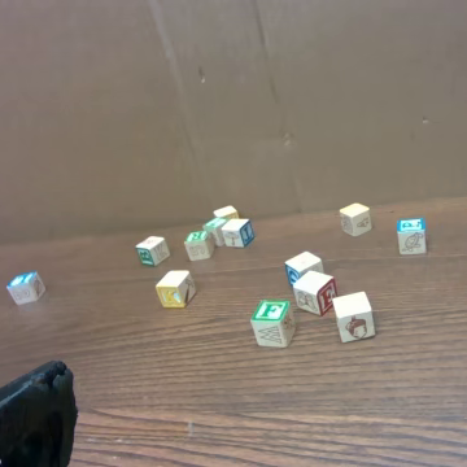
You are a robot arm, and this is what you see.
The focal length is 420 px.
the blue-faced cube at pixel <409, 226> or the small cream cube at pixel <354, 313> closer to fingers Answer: the small cream cube
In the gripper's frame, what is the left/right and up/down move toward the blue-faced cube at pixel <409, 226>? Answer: 128 mm right / 122 mm down
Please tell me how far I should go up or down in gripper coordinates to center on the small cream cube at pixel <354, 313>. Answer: 144 mm down
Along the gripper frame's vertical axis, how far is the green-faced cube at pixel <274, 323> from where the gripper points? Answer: 160 mm down
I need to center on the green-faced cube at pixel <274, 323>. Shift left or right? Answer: left
